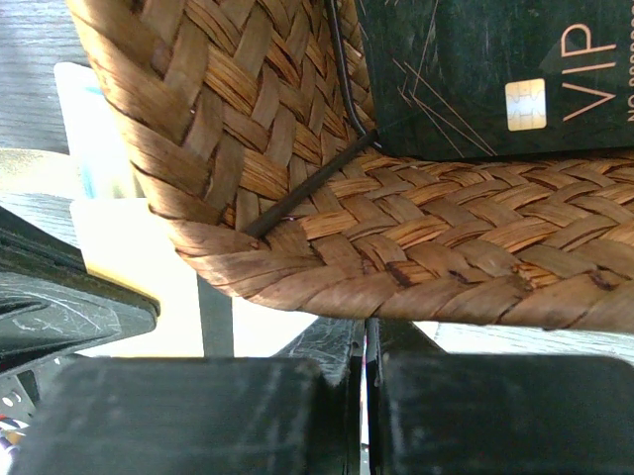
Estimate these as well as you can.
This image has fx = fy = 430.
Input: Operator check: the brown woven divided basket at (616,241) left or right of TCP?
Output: Right
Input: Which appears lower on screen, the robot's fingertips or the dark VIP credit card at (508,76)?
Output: The robot's fingertips
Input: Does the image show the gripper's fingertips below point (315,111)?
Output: Yep
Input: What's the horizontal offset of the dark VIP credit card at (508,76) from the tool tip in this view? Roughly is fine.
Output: Right 3 cm
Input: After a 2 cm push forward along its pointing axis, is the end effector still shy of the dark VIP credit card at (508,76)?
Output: Nope
